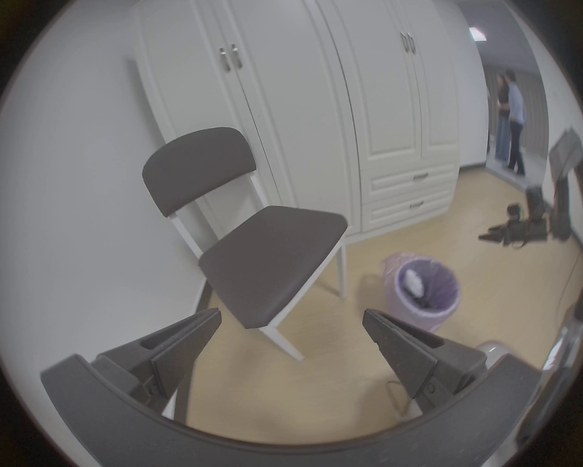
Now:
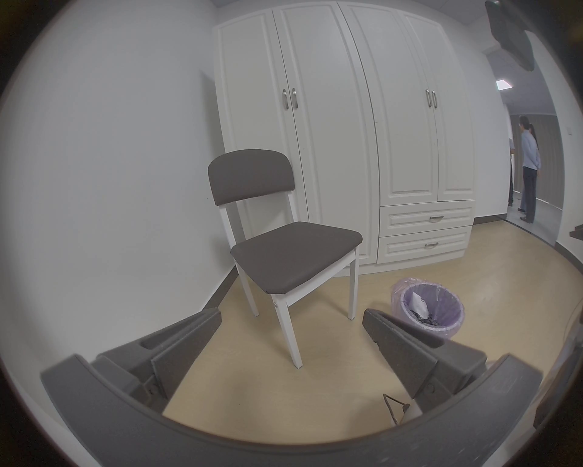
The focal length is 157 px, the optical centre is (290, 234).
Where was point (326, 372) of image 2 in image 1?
[328, 359]
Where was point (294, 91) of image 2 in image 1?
[235, 48]
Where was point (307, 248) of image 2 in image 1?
[282, 251]
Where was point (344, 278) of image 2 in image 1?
hidden
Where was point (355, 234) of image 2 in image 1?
[338, 219]
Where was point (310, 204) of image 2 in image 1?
[278, 179]
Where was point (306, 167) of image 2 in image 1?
[266, 138]
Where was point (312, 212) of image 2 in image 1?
[282, 189]
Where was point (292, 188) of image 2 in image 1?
[254, 168]
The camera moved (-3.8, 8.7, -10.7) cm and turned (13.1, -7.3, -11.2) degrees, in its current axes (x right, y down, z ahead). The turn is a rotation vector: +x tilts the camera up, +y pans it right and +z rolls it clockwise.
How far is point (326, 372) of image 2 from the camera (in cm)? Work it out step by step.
In image 1: (328, 359)
Lens distortion: too large to triangulate
Depth by eye ≈ 45.9 cm
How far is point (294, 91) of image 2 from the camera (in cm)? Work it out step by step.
In image 1: (235, 48)
Lens distortion: too large to triangulate
Depth by eye ≈ 61.1 cm
